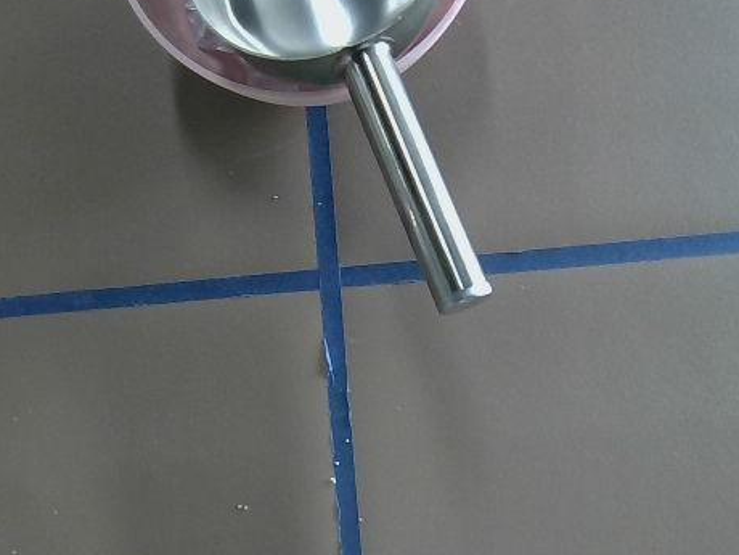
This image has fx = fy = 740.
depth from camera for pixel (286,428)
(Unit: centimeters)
About 34.9 cm.
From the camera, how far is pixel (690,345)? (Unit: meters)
About 0.345 m.
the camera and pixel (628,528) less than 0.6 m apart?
Yes.
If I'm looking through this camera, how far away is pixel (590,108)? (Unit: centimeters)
About 35.4 cm.
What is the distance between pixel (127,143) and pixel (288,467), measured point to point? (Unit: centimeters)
About 17.4 cm.
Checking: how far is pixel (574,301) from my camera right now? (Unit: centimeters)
About 34.8 cm.
